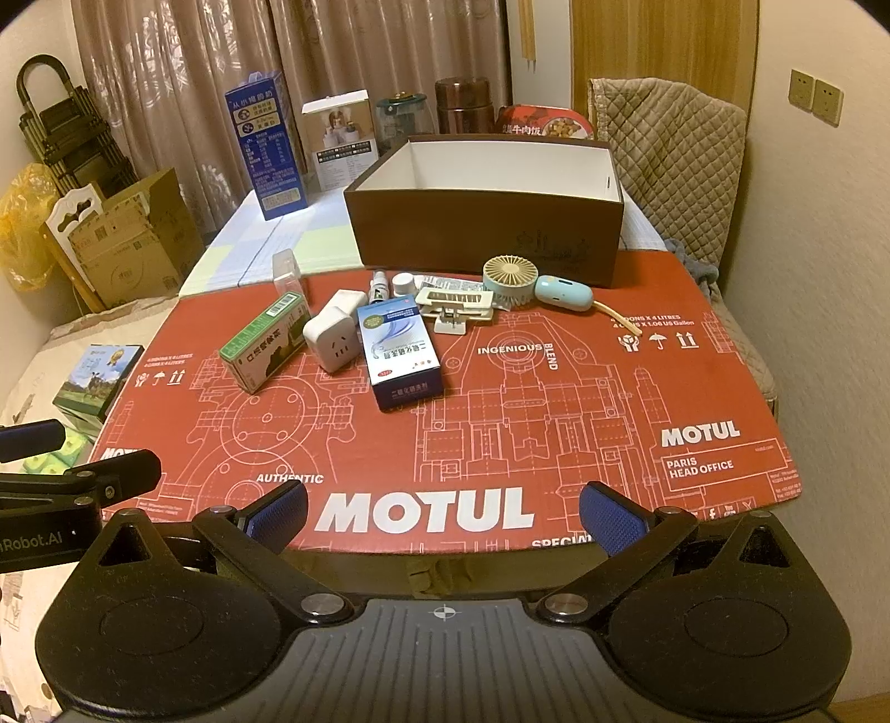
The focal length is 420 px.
In this photo, the way the cream clip must go, left or right, to reach the green rectangular carton at (265, 342) is left.
In this photo, the way the blue-and-white medicine box at (402, 353) must go, left or right, to reach the green rectangular carton at (265, 342) is left.
If the robot picked up the green rectangular carton at (265, 342), it would carry it to the mint handheld fan by moving it to the right in the frame.
In the camera's frame, moving the green rectangular carton at (265, 342) to where the white plastic plug adapter at (332, 340) is takes 80 millimetres to the right, 0 millimetres up and 8 millimetres back.
